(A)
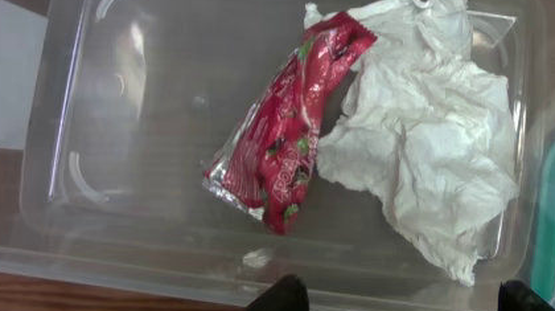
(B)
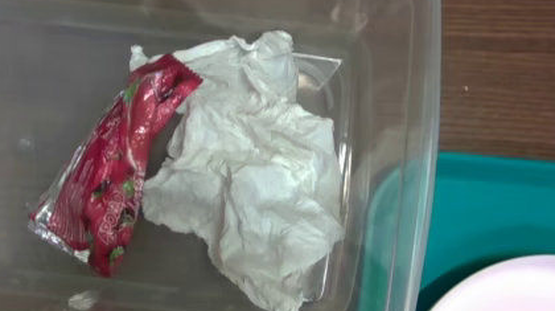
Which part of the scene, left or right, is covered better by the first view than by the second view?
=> left
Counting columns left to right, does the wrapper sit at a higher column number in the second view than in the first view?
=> no
